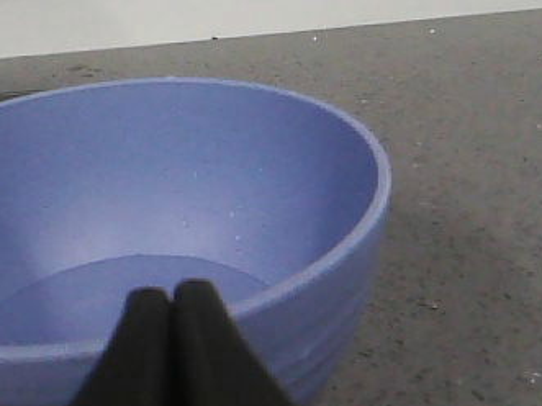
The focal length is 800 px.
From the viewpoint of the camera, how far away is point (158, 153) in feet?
0.909

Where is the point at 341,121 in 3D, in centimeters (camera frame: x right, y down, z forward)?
(2.0, -2.4, 23.4)

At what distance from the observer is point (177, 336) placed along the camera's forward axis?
9.7 cm

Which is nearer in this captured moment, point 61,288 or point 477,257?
point 61,288

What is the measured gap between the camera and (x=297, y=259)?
256 millimetres

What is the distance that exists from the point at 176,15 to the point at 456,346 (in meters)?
0.384

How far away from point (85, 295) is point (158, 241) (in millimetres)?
32

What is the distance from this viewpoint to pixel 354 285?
0.178 m

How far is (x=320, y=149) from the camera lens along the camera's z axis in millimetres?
245

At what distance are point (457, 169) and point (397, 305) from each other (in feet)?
0.361

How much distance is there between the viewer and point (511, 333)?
0.267 metres

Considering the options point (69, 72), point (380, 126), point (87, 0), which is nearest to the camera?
point (380, 126)

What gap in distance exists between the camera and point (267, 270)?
0.266 metres

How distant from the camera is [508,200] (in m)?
0.344

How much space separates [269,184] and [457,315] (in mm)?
74

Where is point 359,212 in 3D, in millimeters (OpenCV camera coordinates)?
(22, 2, 210)

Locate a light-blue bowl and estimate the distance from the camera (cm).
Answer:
(97, 259), 27.9 cm

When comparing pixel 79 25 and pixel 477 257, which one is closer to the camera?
pixel 477 257
